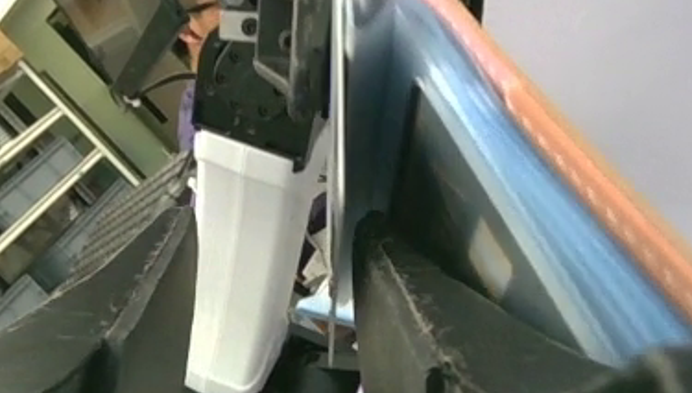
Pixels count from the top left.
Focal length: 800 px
Input: Less than 5.5cm from the camera: is that where the point at <451, 340> is? Write 1 for yes and 0 for no.
Output: 0
Input: The point at <388, 106> — depth?
Output: It's about 11cm away.
Input: At what distance from the camera does the point at <205, 229> appear?
Output: About 39cm.
Input: Does the point at <244, 192> or the point at <504, 358> sit farther from the camera?
Output: The point at <244, 192>, it's more distant.
Input: How much farther than the point at <150, 314> is the point at <358, 74> from the camera?
Output: It's 2cm farther away.
